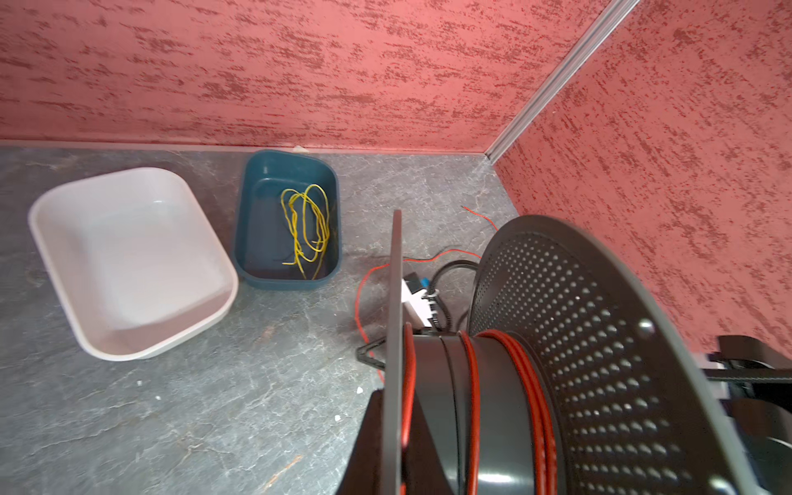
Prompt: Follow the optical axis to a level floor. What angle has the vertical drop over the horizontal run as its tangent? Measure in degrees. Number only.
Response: 53

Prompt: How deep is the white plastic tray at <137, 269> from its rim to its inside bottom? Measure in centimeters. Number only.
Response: 6.4

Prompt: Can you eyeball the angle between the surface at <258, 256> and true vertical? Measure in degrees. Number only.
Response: 88

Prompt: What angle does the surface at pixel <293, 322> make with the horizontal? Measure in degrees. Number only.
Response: 0

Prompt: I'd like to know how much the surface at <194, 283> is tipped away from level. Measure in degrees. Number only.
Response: 3

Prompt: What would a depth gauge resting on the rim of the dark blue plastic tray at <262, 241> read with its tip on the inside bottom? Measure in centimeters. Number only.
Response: 6.2

